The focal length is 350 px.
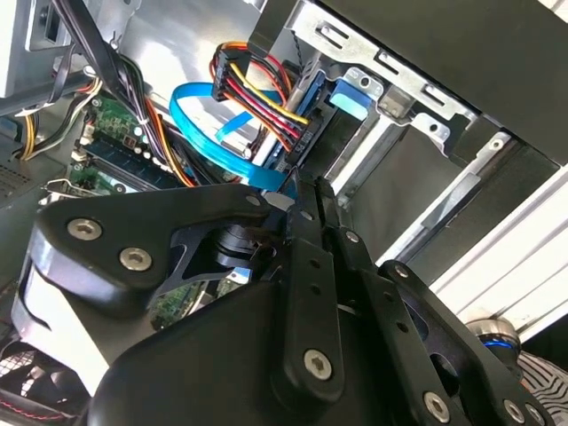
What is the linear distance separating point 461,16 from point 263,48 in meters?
0.07

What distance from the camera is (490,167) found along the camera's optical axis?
5.68 inches

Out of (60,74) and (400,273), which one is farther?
(60,74)

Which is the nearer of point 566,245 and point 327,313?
point 327,313

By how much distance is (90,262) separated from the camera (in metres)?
0.07

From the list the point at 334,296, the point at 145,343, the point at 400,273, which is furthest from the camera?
the point at 400,273

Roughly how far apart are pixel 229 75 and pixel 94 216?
0.10 m

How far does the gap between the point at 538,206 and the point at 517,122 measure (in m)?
0.25

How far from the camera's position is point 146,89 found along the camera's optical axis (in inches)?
12.44

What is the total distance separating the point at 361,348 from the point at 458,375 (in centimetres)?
3.3

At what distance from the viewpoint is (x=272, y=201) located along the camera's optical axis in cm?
12.8

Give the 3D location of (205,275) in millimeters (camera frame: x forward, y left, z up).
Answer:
(114, 25, -21)

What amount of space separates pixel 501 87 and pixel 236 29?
0.22m

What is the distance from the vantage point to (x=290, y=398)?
62 mm

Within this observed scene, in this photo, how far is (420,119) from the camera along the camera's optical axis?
0.15 metres

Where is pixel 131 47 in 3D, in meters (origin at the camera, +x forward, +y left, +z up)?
(0.299, 0.129, 0.140)

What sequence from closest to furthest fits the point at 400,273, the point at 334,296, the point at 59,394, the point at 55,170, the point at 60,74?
the point at 334,296, the point at 400,273, the point at 60,74, the point at 59,394, the point at 55,170

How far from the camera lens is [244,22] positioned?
28.0 cm

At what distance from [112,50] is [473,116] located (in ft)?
0.64

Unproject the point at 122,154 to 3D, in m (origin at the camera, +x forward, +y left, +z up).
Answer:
(0.317, 0.145, 0.050)

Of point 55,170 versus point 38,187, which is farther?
point 55,170

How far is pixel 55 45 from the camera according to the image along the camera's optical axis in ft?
0.76

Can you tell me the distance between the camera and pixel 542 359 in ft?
1.80
